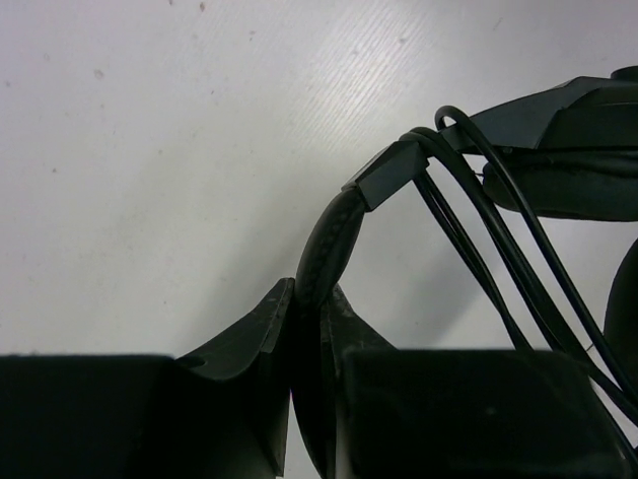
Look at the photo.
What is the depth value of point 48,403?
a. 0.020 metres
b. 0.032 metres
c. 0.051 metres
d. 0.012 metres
b
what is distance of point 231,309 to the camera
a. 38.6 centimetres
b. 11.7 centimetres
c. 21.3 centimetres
a
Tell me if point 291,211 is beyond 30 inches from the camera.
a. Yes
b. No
b
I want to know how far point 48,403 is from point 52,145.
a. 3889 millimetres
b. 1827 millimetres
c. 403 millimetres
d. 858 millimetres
c
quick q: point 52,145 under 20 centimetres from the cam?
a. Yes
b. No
b
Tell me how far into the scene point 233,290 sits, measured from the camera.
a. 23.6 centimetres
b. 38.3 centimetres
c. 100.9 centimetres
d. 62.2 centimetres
b
